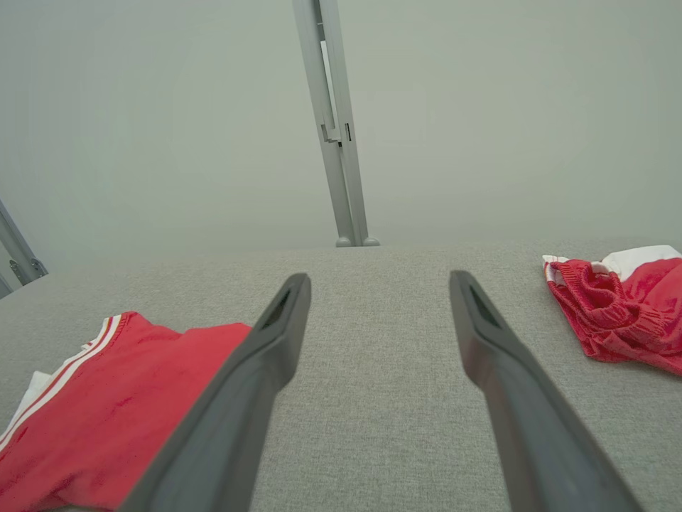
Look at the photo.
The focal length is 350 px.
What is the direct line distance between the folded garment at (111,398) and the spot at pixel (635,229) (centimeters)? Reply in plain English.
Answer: Taking depth into account, the folded garment at (111,398) and the spot at pixel (635,229) are 90.4 centimeters apart.
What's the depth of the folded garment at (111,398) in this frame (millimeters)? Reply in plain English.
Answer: From the lens, the folded garment at (111,398) is about 284 millimeters away.
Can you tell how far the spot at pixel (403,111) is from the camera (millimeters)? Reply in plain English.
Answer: Looking through the camera, the spot at pixel (403,111) is about 680 millimeters away.
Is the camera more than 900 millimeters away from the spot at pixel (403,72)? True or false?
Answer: False
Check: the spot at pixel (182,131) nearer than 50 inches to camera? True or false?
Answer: True
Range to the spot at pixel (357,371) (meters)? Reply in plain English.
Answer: The estimated depth of the spot at pixel (357,371) from the camera is 0.304 meters.
